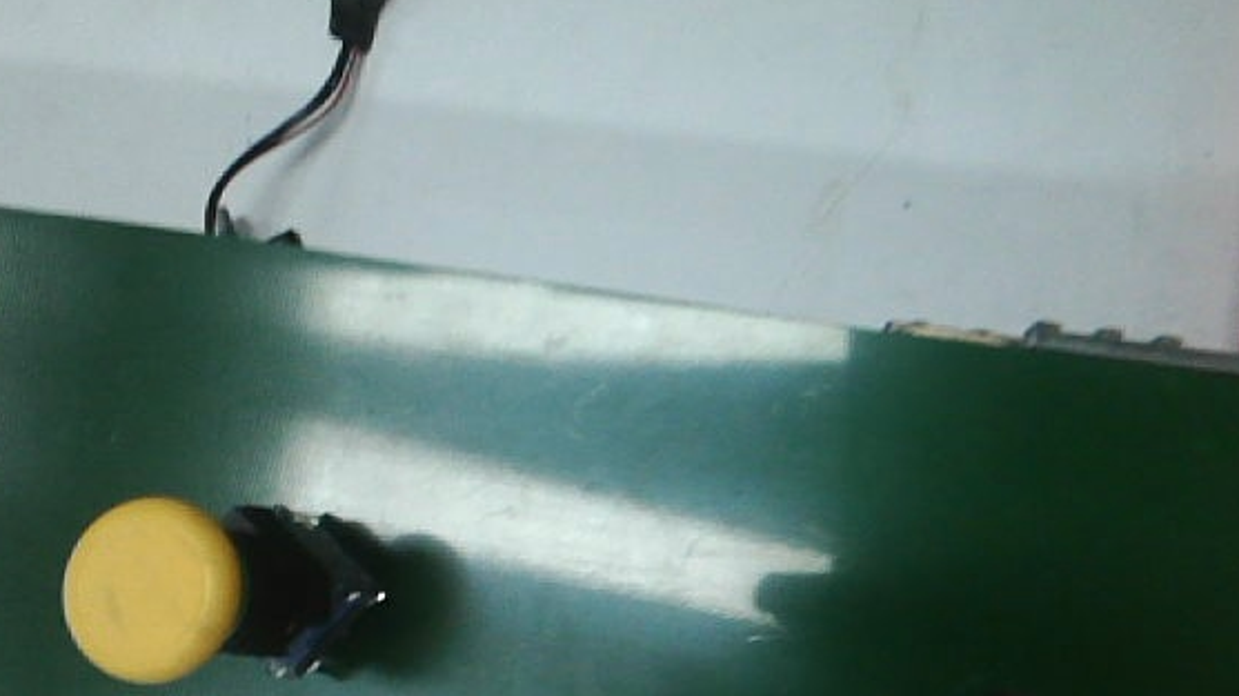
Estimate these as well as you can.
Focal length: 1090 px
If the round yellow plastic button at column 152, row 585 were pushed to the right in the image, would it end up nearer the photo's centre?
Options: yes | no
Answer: yes
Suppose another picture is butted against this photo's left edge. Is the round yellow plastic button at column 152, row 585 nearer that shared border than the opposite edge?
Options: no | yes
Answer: yes
